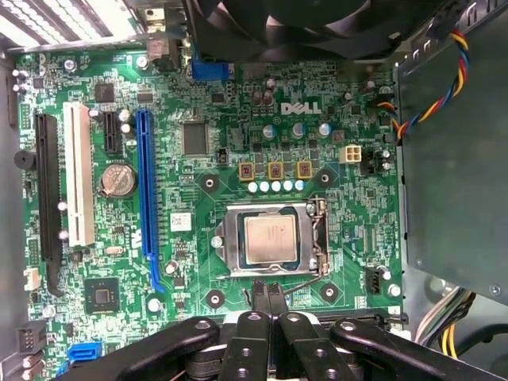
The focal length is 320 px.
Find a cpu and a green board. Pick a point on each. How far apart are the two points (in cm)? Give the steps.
Cpu: at (271, 240), depth ≈ 20.0 cm
Green board: at (198, 198), depth ≈ 20.4 cm
Gap in the image plane ≈ 5.4 cm
Depth gap = 20.4 - 20.0 = 0.4 cm
Distance = √(gap in the image plane² + depth gap²) = √(5.4² + 0.4²) = 5.4 cm
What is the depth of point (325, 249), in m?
0.206
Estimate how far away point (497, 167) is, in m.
0.139
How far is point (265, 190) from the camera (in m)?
0.197
